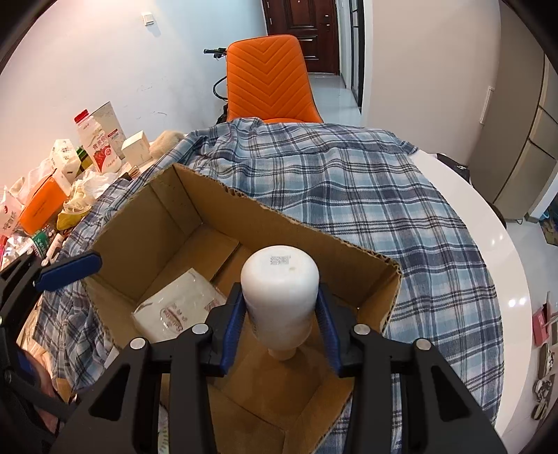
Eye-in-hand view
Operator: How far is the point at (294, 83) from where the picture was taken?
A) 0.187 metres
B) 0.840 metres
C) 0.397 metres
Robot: B
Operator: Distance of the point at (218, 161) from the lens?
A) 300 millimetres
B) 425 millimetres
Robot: A
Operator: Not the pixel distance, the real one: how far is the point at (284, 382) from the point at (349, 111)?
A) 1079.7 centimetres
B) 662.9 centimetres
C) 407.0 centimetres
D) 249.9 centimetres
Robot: D
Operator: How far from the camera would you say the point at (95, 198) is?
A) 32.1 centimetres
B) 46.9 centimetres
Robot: A
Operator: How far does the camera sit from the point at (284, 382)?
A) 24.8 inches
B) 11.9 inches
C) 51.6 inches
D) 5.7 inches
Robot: D
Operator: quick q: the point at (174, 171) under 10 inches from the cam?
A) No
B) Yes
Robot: B
